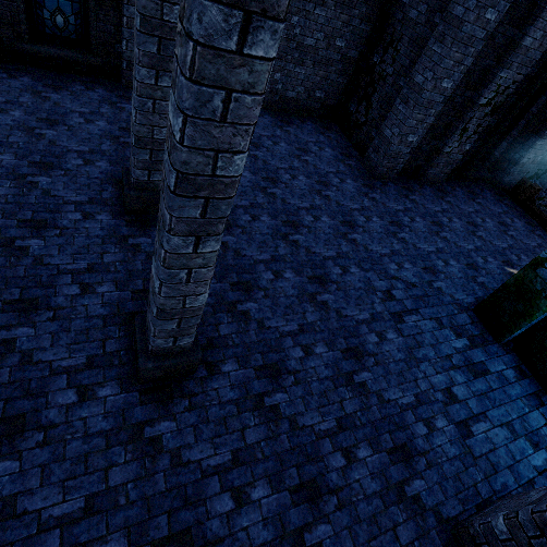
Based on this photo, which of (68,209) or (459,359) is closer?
(68,209)

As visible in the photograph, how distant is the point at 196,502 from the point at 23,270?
3759mm

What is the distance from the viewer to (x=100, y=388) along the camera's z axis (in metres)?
4.37

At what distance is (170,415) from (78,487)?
1048 mm

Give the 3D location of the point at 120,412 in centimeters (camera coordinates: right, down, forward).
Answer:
(-176, 158, 427)

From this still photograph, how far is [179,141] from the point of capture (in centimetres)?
216

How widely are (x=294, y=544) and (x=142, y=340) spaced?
9.14 ft

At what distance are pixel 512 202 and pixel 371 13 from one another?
8003 millimetres

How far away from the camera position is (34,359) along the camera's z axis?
4347 mm

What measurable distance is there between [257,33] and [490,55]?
360 inches

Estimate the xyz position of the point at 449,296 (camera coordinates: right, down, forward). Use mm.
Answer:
(3811, 475, 7455)

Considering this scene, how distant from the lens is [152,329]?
12.7 ft

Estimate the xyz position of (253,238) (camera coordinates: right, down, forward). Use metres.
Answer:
(-0.38, -0.72, 6.76)

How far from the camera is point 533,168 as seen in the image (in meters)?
12.4

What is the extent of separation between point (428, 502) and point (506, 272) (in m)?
6.44

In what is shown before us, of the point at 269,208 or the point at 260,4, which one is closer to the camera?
the point at 260,4

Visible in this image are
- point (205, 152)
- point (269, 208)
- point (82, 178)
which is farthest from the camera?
point (269, 208)

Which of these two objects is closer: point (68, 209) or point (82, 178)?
point (68, 209)

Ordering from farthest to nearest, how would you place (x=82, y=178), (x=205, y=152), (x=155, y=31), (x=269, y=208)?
(x=269, y=208) → (x=82, y=178) → (x=155, y=31) → (x=205, y=152)

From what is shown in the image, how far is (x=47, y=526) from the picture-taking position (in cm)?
353

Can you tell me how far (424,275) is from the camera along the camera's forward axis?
767cm

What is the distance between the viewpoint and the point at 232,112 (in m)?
2.06

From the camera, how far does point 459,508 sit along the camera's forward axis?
475 cm
